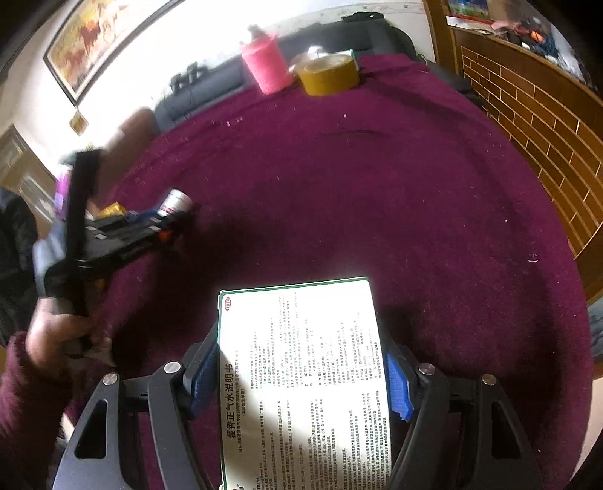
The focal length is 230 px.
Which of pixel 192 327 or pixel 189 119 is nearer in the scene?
pixel 192 327

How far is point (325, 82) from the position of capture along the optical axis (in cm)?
30.1

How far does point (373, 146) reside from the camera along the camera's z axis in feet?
0.679

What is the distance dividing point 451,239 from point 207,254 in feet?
0.674

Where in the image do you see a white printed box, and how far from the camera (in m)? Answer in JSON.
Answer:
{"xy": [301, 377], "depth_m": 0.079}

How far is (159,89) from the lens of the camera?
123.2cm

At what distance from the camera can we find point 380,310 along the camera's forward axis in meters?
0.129

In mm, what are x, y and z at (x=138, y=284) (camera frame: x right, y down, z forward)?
(-197, 29, 234)

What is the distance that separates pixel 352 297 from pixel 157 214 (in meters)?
0.247

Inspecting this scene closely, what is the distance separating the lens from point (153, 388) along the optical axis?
0.192ft

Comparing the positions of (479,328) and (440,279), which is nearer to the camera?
(479,328)

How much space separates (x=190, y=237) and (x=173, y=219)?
0.098ft

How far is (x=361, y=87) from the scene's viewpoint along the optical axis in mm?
299

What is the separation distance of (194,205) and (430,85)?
1.287 ft

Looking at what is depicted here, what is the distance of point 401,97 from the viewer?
24.0cm

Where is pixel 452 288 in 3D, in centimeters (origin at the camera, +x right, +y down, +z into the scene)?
(9.3, 1.7, 11.7)

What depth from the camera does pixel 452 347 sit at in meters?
0.101
